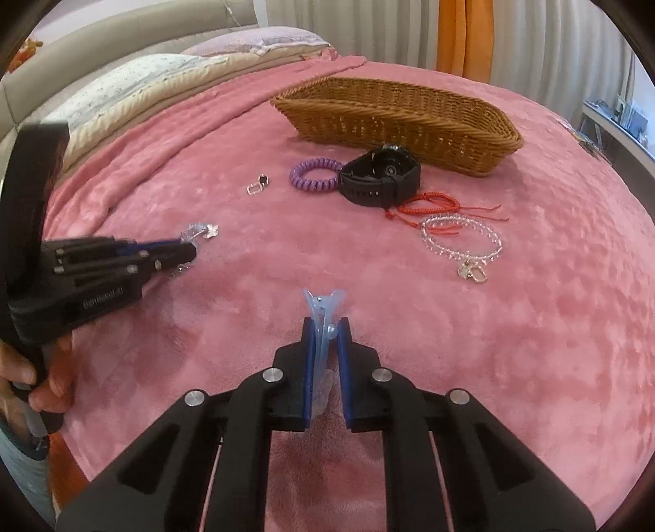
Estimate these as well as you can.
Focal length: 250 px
**Question:** How far does the camera sit from the spot at [272, 171]? A rough figure will do.
**Answer:** 245 millimeters

**Question:** How far does the camera sit from the spot at [280, 206]? A rough figure will do.
**Answer:** 205 millimeters

**Question:** How far does the camera sit from the spot at [220, 93]? A rough figure will do.
**Answer:** 514 millimeters

**Question:** How far does the camera sit from the spot at [502, 224]? A rough figure will do.
**Answer:** 178 millimeters

**Question:** How far does the camera sit from the spot at [137, 167]? A rough figure will do.
**Answer:** 280 millimeters

